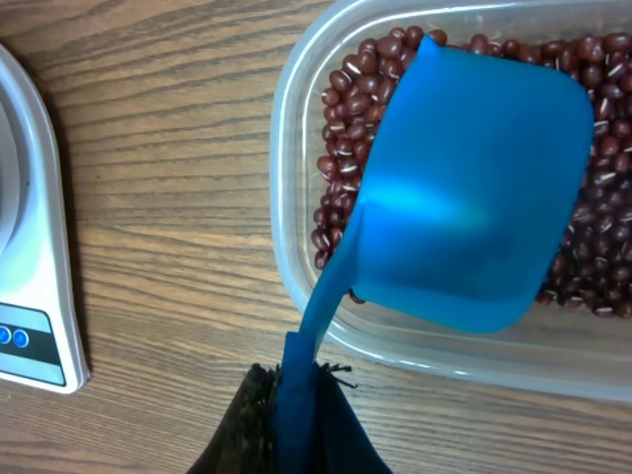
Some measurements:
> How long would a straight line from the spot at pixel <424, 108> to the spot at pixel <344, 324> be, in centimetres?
About 12.7 centimetres, straight-line.
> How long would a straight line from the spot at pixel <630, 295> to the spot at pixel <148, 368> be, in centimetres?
About 24.4 centimetres, straight-line.
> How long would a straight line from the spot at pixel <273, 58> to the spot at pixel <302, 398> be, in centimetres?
About 16.6 centimetres, straight-line.
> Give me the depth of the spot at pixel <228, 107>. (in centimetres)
Around 20.8 centimetres.
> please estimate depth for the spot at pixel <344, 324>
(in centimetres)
Somewhere near 21.5 centimetres.
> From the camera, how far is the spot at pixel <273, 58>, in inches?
Its depth is about 7.7 inches.
